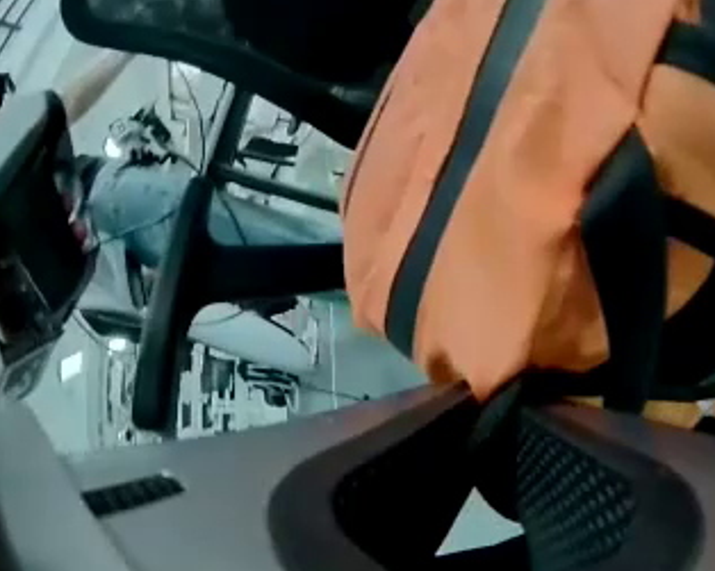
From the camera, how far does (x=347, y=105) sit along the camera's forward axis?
476 mm

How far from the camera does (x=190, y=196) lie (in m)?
0.371

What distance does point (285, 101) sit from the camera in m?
0.450

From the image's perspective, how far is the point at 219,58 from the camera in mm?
419

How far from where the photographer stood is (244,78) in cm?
43.0
